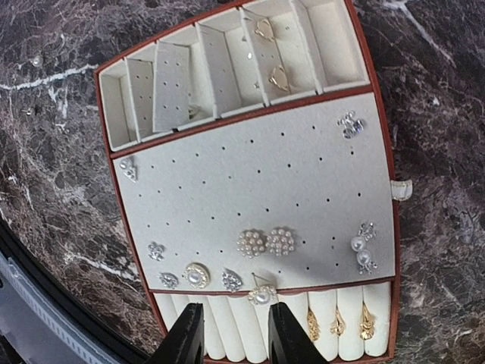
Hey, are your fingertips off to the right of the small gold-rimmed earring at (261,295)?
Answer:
no
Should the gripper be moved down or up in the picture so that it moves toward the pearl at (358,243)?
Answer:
up
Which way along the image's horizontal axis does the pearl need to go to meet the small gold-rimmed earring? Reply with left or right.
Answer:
left
